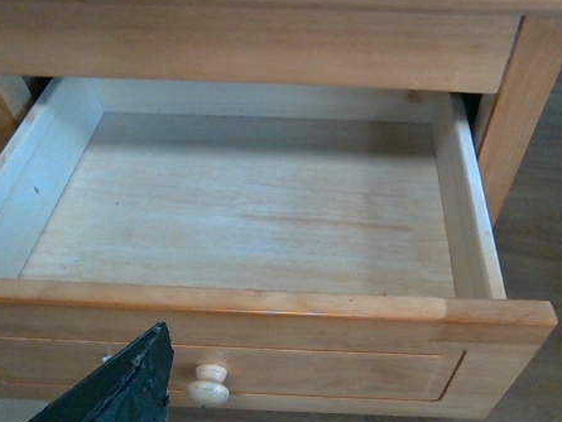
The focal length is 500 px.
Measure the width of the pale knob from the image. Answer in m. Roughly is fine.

0.02

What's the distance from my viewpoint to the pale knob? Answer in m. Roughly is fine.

0.28

